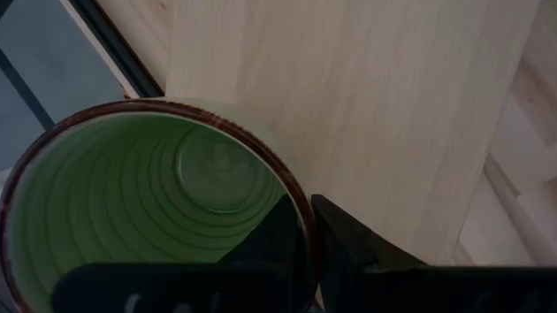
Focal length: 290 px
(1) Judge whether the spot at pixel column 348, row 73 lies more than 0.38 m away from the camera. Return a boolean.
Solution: false
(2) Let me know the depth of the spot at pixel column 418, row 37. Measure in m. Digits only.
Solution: 0.15
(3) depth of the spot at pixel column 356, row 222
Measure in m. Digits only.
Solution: 0.08
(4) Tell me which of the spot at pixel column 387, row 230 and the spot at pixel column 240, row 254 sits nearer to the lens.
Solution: spot at pixel column 240, row 254
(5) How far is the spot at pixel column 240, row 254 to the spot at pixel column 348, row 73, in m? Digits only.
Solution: 0.13
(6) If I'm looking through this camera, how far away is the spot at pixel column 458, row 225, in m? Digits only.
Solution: 0.16
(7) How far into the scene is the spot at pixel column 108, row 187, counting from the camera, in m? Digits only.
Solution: 0.13
